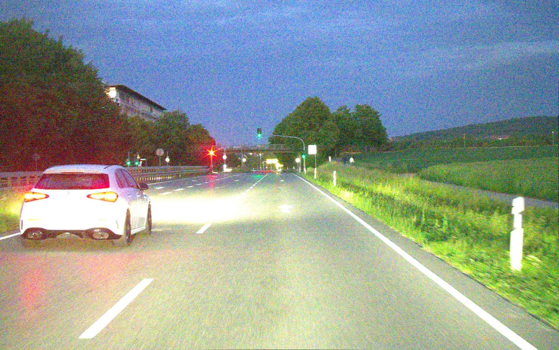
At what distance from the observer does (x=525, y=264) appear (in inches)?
535

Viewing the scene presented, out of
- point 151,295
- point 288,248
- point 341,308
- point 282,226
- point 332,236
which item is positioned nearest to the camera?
point 341,308

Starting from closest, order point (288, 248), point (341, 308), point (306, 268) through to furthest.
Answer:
point (341, 308) → point (306, 268) → point (288, 248)

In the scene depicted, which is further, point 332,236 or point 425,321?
point 332,236

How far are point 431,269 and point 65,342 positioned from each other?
22.2 feet

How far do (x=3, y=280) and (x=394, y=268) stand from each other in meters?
5.24

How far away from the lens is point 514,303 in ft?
34.8

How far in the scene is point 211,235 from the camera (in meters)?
19.5

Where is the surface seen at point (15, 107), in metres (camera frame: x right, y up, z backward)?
(-18.54, 4.49, -70.60)

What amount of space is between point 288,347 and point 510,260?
770cm

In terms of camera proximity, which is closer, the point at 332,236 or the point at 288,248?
the point at 288,248

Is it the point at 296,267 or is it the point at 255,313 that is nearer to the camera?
the point at 255,313

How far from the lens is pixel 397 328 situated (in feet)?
29.5

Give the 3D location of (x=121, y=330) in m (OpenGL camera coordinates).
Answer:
(-1.38, -1.39, -8.82)

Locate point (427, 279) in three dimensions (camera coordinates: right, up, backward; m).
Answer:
(1.89, -1.35, -12.54)

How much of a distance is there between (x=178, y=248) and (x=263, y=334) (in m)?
8.01

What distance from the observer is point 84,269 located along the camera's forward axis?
13.4 m

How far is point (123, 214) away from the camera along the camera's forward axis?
15733mm

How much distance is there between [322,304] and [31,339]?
10.7 feet

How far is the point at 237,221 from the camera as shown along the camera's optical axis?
23.6 meters

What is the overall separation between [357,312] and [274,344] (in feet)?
6.03

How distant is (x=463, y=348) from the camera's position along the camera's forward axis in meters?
8.07

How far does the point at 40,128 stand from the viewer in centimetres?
7652
